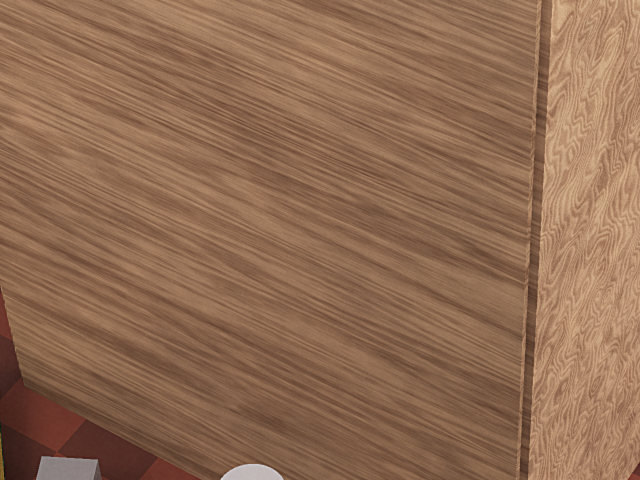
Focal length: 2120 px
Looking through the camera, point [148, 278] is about 1.159 m away.
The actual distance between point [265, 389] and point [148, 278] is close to 0.089 m.
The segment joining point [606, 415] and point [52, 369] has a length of 0.346 m.
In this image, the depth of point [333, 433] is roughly 1.155 m.
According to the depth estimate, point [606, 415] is 1.166 m from the camera.
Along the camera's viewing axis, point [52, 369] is 1.295 m out.
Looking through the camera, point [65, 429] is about 1.309 m away.
